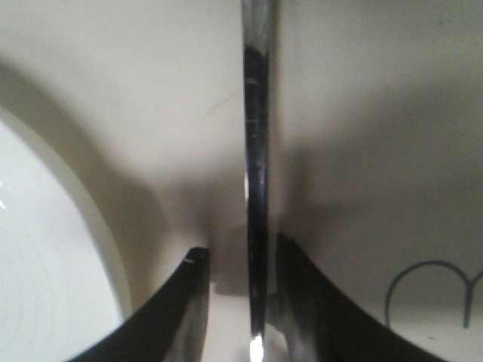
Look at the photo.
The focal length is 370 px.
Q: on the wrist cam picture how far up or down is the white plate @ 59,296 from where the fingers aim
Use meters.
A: 0.021 down
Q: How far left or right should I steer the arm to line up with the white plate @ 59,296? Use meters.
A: 0.070 left
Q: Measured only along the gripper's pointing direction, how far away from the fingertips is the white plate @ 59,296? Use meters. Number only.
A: 0.016
